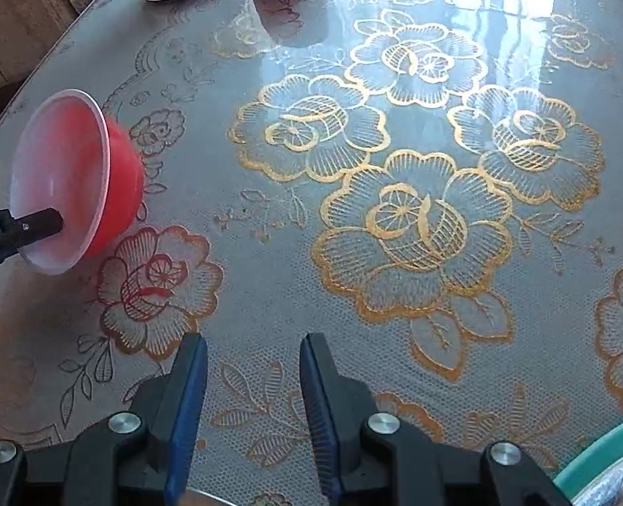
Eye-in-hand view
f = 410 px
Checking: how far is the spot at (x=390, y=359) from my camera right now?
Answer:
0.196 m
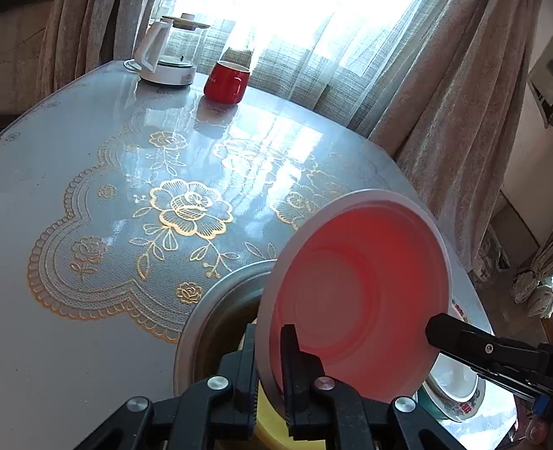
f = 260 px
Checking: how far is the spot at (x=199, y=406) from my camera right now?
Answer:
0.059 m
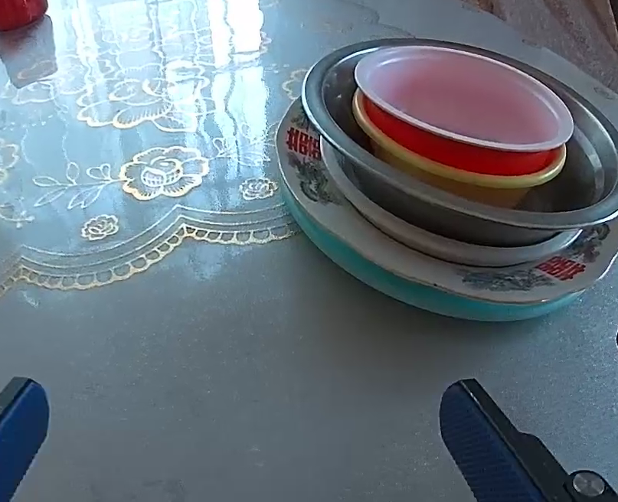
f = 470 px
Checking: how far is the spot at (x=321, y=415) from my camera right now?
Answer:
0.180 m
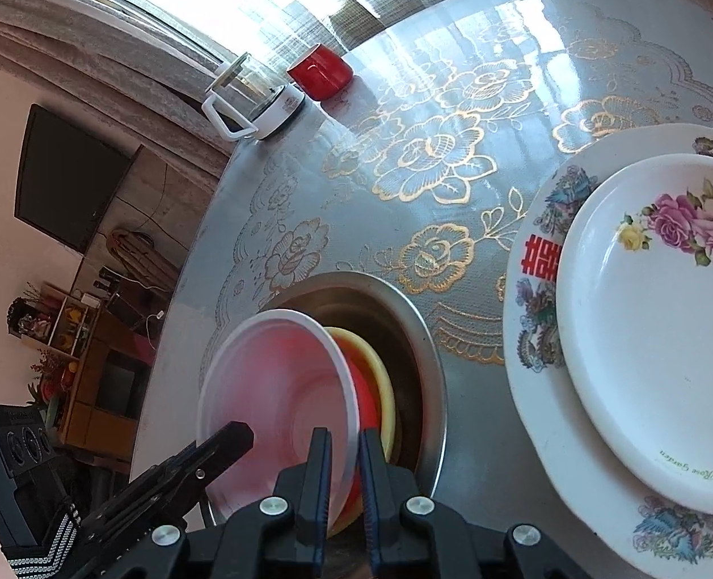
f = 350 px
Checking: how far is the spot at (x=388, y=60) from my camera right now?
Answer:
0.479 m
